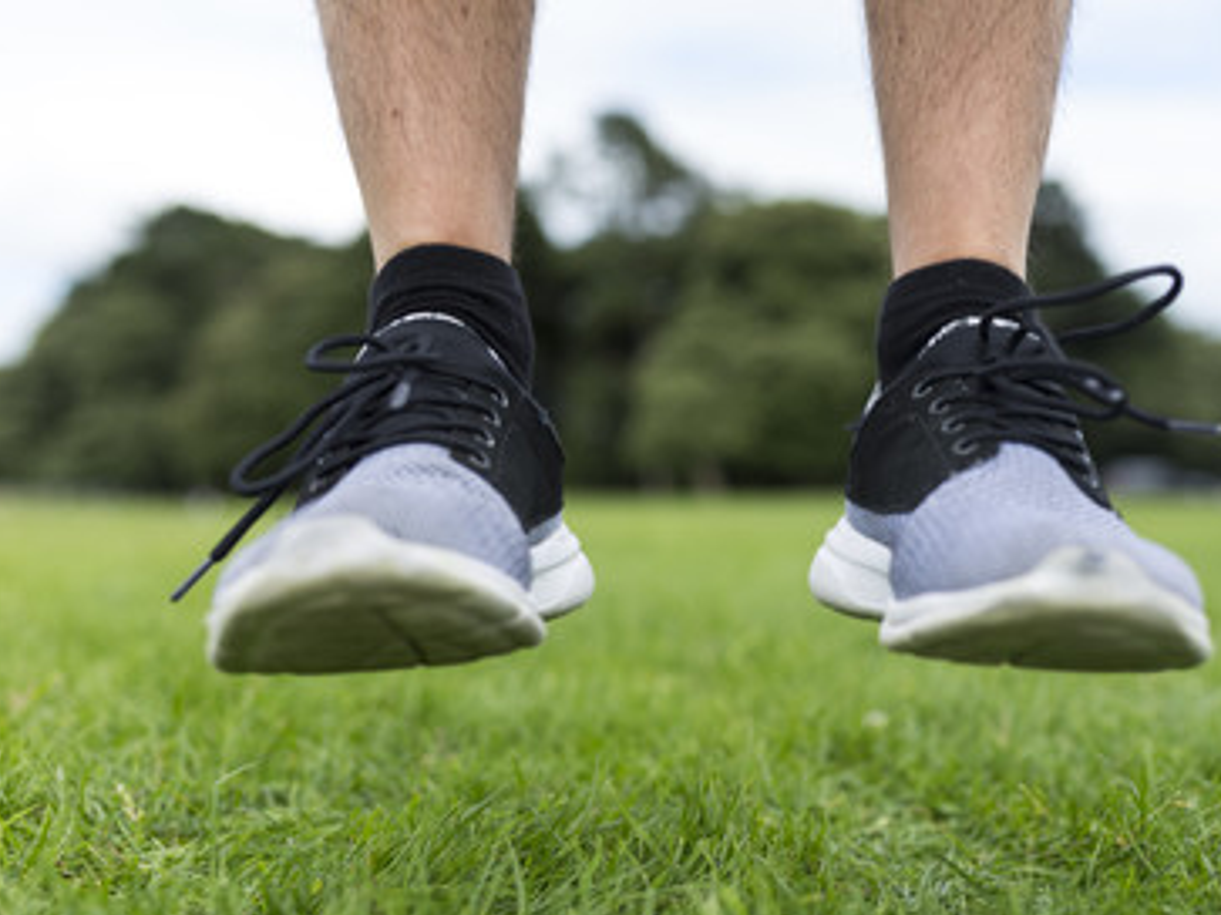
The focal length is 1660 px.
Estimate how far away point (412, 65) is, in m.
0.592
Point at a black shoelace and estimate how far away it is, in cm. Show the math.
Pixel: (368, 425)
Edges: (169, 597), (486, 364)
Size in pixels = sqrt((486 - 169)^2 + (597 - 364)^2) = 393 px
Actual size: about 13.5 cm
Distance = focal length * actual size / size in pixels = 1660 * 13.5 / 393 = 57.0 cm
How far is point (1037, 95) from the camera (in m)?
0.605
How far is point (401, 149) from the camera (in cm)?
59.2
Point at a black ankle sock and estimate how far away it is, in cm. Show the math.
Pixel: (459, 297)
Edges: (385, 267), (533, 331)
Size in pixels = sqrt((533 - 385)^2 + (331 - 267)^2) = 161 px
Actual size: about 5.9 cm
Distance = focal length * actual size / size in pixels = 1660 * 5.9 / 161 = 60.8 cm
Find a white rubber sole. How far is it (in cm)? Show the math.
Pixel: (1020, 610)
Edges: (808, 583), (1209, 634)
Size in pixels = sqrt((1209 - 808)^2 + (634 - 583)^2) = 404 px
Actual size: about 12.2 cm
Distance = focal length * actual size / size in pixels = 1660 * 12.2 / 404 = 50.1 cm
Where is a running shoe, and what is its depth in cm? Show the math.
Pixel: (1007, 506)
Edges: (956, 321), (1054, 667)
Size in pixels = sqrt((1054 - 956)^2 + (667 - 321)^2) = 360 px
Actual size: about 12.1 cm
Distance = focal length * actual size / size in pixels = 1660 * 12.1 / 360 = 55.8 cm
